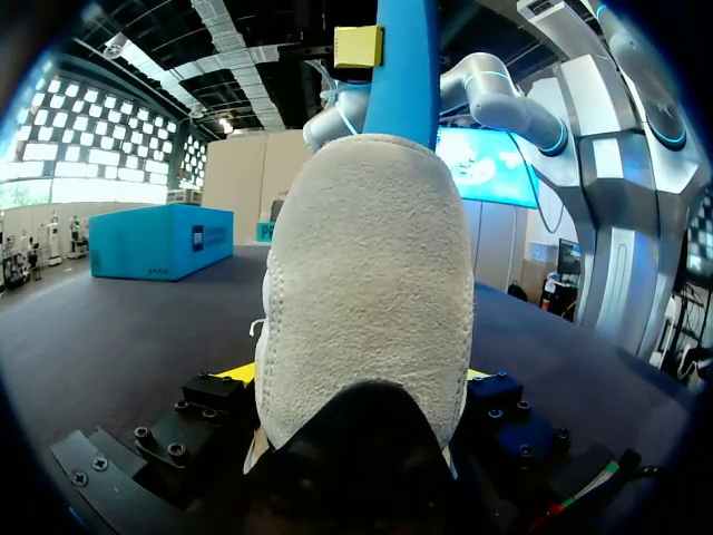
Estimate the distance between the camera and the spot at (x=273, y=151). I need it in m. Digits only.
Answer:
2.19
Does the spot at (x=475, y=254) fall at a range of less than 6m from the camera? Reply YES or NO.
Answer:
YES
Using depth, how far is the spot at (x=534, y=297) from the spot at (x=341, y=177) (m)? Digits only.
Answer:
3.09
